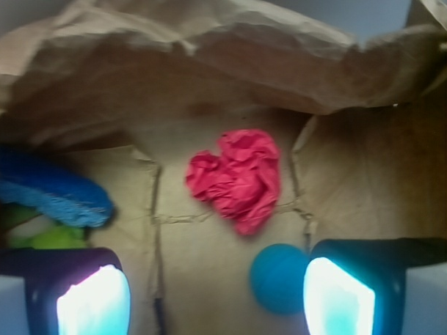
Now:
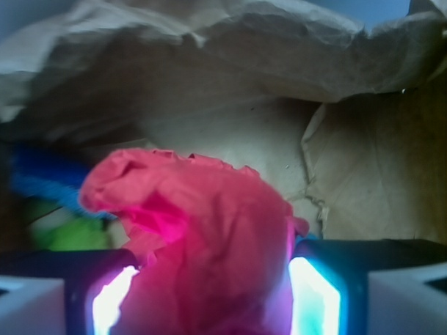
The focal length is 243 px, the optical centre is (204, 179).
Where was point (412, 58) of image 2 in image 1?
[406, 73]
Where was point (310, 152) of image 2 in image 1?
[300, 164]
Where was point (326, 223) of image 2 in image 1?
[314, 237]
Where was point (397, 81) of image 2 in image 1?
[389, 96]
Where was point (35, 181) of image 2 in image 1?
[17, 186]
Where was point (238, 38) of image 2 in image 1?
[229, 47]
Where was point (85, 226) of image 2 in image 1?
[65, 234]
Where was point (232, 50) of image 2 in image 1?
[223, 59]
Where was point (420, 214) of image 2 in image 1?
[409, 229]
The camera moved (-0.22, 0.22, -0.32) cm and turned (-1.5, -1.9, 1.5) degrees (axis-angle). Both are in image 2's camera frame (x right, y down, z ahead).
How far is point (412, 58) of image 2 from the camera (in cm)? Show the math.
Match in image 1: (406, 73)
Lens distortion: too large to triangulate
Depth by eye ≈ 8.1 cm
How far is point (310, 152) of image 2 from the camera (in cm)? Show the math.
Match in image 1: (300, 164)
Lens distortion: small
Without the rotation = (300, 164) rotated by (1.5, 1.9, -1.5) degrees = (309, 155)
Disparity in y = 155 − 152 = 3 px, too small to triangulate
Depth by eye ≈ 16.5 cm
